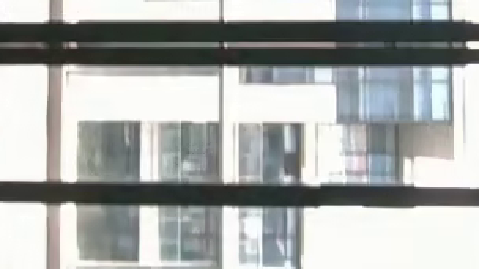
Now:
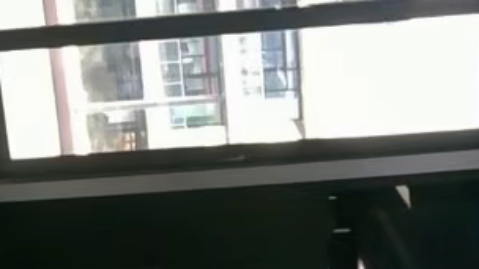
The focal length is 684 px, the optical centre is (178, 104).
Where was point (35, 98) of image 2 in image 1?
[26, 251]
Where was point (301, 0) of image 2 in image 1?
[305, 172]
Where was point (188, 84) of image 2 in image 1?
[185, 244]
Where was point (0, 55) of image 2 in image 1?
out of view
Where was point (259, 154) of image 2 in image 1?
out of view
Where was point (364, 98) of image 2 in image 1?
out of view
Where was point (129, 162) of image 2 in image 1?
out of view
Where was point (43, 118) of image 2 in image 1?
out of view
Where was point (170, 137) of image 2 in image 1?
out of view
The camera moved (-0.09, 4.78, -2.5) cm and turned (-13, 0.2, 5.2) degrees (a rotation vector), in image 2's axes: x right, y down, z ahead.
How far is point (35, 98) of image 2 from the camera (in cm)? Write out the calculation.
Same point in image 1: (26, 251)
Lens distortion: small
Corrected for the turn = (26, 251) rotated by (13, -0.2, -5.2) degrees = (34, 107)
Parallax in y = 107 - 98 = 9 px, too small to triangulate
Depth ≈ 308.8 cm
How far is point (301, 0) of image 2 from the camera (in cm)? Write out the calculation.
Same point in image 1: (305, 172)
Lens distortion: small
Corrected for the turn = (305, 172) rotated by (13, -0.2, -5.2) degrees = (302, 5)
Parallax in y = 5 - 0 = 5 px, too small to triangulate
Depth ≈ 286.0 cm
